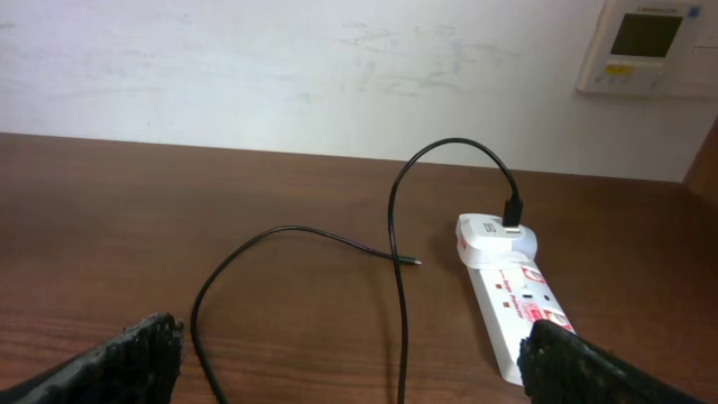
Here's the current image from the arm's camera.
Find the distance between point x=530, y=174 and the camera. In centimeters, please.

Around 61.0 centimeters.

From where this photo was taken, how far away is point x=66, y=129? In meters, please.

Close to 0.612 meters.

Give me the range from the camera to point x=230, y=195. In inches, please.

19.2 inches from the camera.

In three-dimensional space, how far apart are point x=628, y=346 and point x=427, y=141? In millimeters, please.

That's roughly 385 millimeters.

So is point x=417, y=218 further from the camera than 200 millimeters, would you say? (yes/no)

Yes

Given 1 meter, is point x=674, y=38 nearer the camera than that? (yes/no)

Yes

